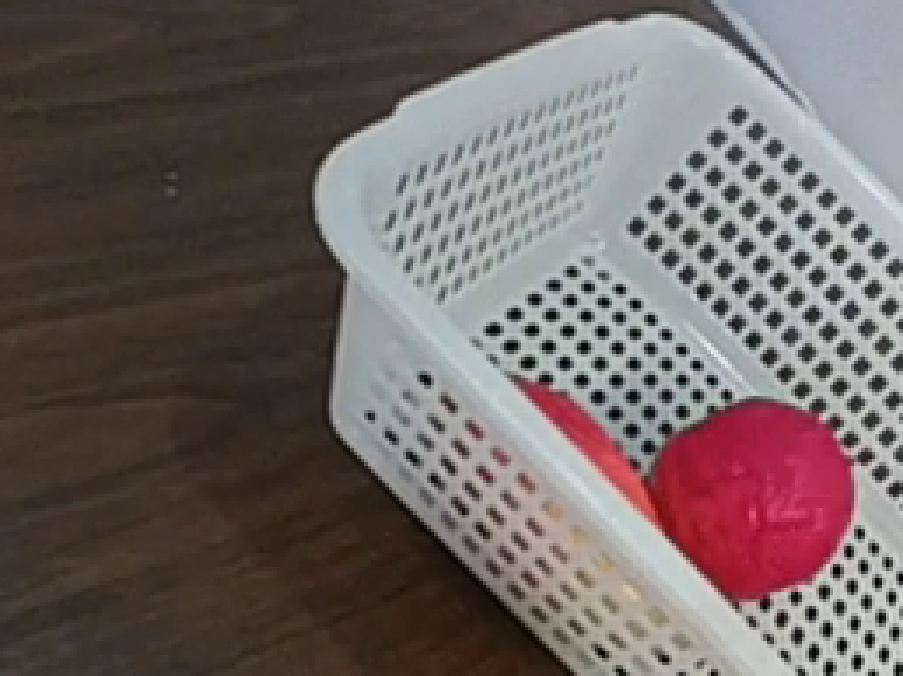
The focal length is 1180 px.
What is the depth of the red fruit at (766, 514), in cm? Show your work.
Real size ≈ 6.6 cm
Edges: (717, 414), (801, 583)
Size in pixels = √((801 - 717)² + (583 - 414)²) = 189 px
Depth = focal length · real size / size in pixels = 1180 · 6.6 / 189 = 41.2 cm
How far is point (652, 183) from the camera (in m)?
0.503
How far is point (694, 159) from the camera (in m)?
0.495
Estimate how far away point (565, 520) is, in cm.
32.7
